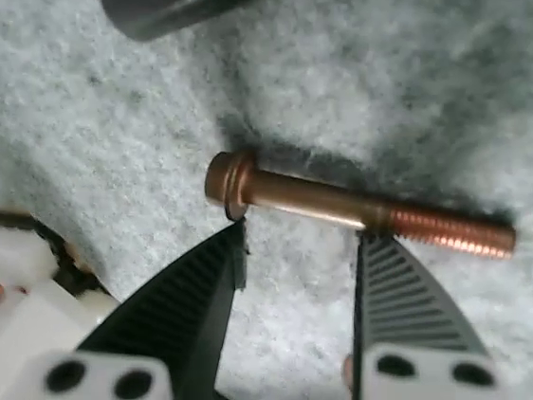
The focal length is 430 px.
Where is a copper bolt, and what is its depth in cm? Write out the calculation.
Pixel: (334, 202)
Endpoints: (205, 179), (502, 223)
Size in pixels = √((502 − 205)² + (223 − 179)²) = 300 px
Actual size ≈ 8.3 cm
Depth = focal length × actual size ÷ size in pixels = 430 × 8.3 ÷ 300 = 11.9 cm
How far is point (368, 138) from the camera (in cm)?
11.6
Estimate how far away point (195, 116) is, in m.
0.14
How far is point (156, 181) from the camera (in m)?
0.17
